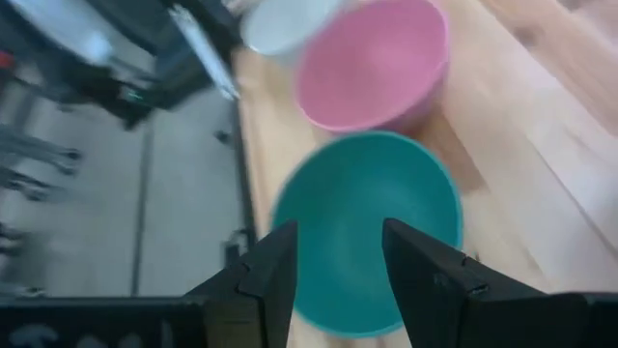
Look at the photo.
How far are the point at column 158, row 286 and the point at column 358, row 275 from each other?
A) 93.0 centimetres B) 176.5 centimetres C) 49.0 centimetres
B
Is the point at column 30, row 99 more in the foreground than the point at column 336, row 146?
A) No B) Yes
A
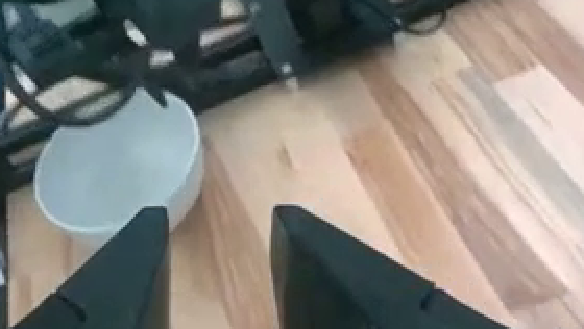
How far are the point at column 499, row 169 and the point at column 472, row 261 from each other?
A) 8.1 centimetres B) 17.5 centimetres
A
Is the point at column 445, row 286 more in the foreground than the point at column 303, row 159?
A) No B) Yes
B
